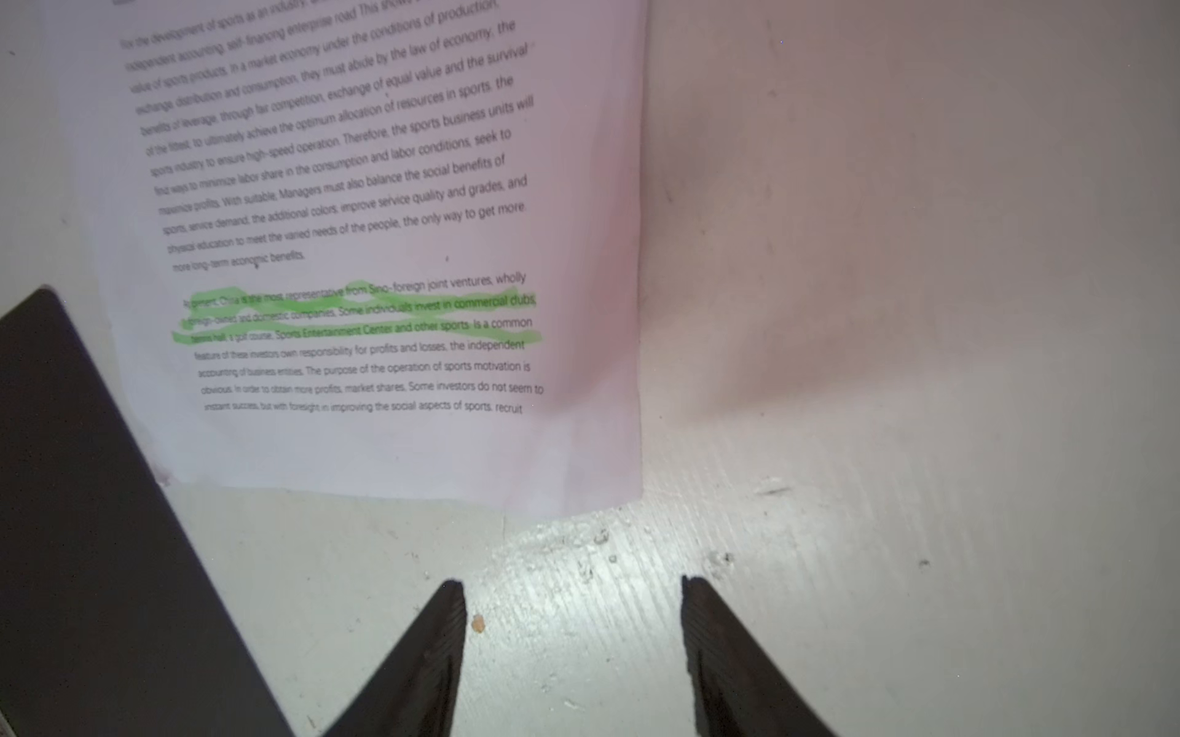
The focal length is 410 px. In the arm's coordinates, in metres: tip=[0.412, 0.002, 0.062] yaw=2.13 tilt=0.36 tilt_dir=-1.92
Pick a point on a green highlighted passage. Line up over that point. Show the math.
Green highlighted passage: at (383, 312)
Spot straight below the gripper: (596, 497)
Offset right in the image ≈ -0.075 m
Offset up in the image ≈ 0.057 m
Image right, in the arm's axes = (cos(yaw), sin(yaw)) = (cos(2.13), sin(2.13)) = (-0.531, 0.848)
Image up, in the arm's axes = (-sin(yaw), cos(yaw)) = (-0.848, -0.531)
Move = offset right × image right + offset up × image up = -0.075 × (-0.531, 0.848) + 0.057 × (-0.848, -0.531) = (-0.009, -0.094) m
New position = tip + move = (0.412, 0.002) + (-0.009, -0.094) = (0.403, -0.092) m
Length of the move = √((-0.009)² + (-0.094)²) = 0.094 m
Already lined up (within 0.02 m)? 0.094 ≥ 0.02, so no
